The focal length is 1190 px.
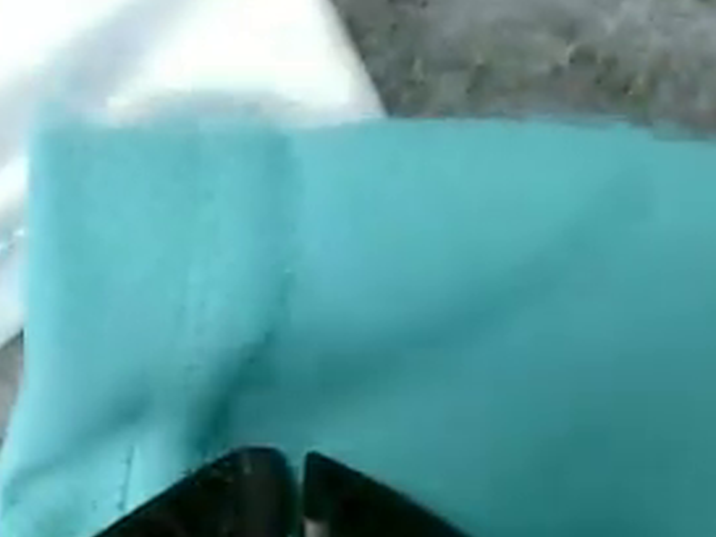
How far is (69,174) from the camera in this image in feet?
0.347

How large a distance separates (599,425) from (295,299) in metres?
0.034

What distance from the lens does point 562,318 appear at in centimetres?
11.8

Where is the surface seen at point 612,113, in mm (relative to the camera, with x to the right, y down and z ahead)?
(25, -15, 118)

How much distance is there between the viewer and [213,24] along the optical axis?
0.343 feet

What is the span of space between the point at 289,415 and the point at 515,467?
24 mm

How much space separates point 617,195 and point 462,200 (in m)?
0.015

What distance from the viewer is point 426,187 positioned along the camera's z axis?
0.111 m

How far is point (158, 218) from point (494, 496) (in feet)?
0.147

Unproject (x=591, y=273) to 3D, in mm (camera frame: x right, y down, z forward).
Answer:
(23, 1, 116)

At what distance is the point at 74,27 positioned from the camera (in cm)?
10.2

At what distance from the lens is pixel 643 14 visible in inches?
4.55

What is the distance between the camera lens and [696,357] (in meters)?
0.119

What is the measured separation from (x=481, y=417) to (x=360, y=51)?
38 millimetres

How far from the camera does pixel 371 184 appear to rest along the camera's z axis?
0.111 metres

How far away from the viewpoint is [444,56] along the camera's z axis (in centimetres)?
11.5

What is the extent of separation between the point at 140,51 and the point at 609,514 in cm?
6.6

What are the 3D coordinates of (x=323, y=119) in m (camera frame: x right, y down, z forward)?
(-0.003, -0.014, 0.109)
